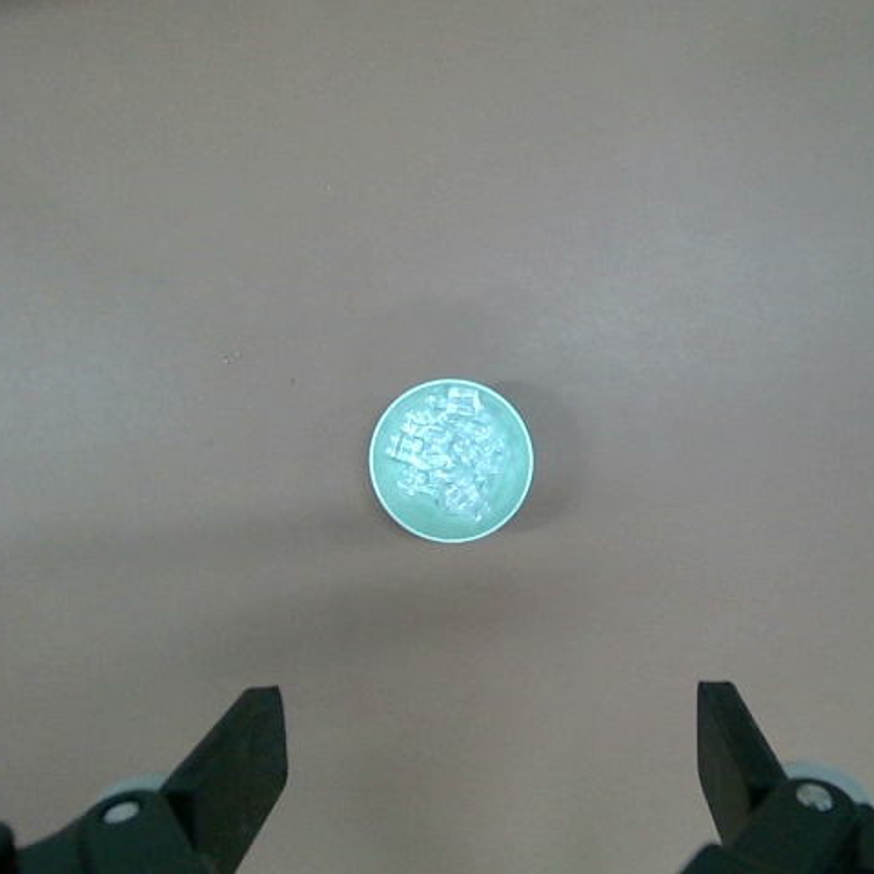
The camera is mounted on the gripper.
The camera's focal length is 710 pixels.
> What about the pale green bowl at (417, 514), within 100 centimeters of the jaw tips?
Yes.
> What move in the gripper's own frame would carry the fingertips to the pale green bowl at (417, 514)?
Left: 8.6 centimeters, down: 5.3 centimeters, forward: 43.1 centimeters.
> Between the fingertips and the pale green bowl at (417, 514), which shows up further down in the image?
The fingertips.
